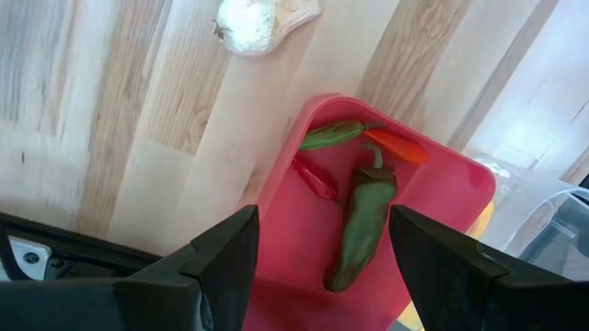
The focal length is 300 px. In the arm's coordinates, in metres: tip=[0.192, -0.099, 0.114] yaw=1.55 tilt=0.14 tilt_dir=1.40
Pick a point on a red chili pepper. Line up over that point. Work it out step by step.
Red chili pepper: pixel (317, 178)
Where the gripper would land: (292, 141)
Offset right in the image: about 0.021 m
Offset up in the image: about -0.033 m
Image right, in the arm's axes = (cos(yaw), sin(yaw)) = (cos(1.55), sin(1.55)) = (0.021, 1.000)
Image up, in the arm's axes = (-sin(yaw), cos(yaw)) = (-1.000, 0.021)
Move = offset right * image right + offset up * image up = 0.021 * (0.021, 1.000) + (-0.033) * (-1.000, 0.021) = (0.033, 0.020) m
Target = tip + move = (0.192, -0.099) + (0.033, 0.020) = (0.225, -0.079) m
Length of the move = sqrt(0.033^2 + 0.020^2) = 0.039 m
Lined up before the move (within 0.02 m)? 0.039 >= 0.02, so no
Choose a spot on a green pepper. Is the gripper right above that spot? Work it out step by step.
Green pepper: pixel (373, 194)
Where the gripper would land: (292, 141)
Offset right in the image: about 0.056 m
Offset up in the image: about -0.035 m
Image right, in the arm's axes = (cos(yaw), sin(yaw)) = (cos(1.55), sin(1.55)) = (0.021, 1.000)
Image up, in the arm's axes = (-sin(yaw), cos(yaw)) = (-1.000, 0.021)
Move = offset right * image right + offset up * image up = 0.056 * (0.021, 1.000) + (-0.035) * (-1.000, 0.021) = (0.036, 0.055) m
Target = tip + move = (0.192, -0.099) + (0.036, 0.055) = (0.228, -0.044) m
Length of the move = sqrt(0.036^2 + 0.055^2) = 0.066 m
Lined up (within 0.02 m)? 0.066 >= 0.02, so no
